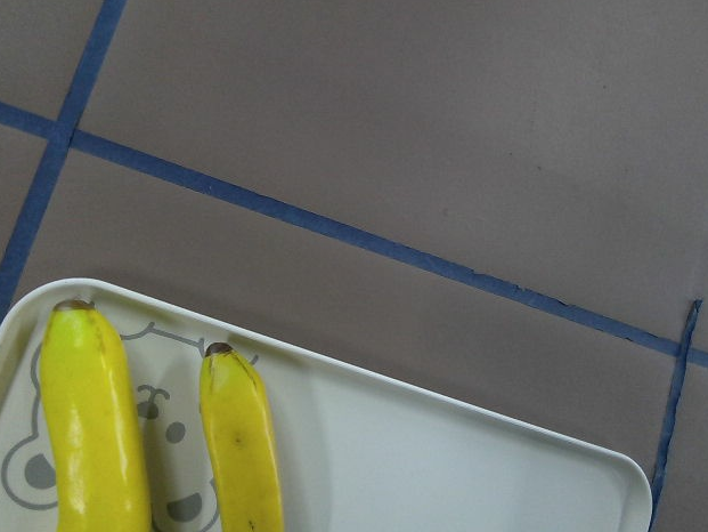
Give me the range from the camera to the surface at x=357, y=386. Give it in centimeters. roughly 29.3 cm
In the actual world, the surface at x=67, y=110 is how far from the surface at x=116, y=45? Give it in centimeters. roughly 4.2 cm
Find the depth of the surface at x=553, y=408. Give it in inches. roughly 12.9 in
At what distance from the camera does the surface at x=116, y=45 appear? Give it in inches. roughly 10.7 in
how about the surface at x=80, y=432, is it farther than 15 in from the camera no
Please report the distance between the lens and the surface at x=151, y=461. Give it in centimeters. roughly 26.2 cm
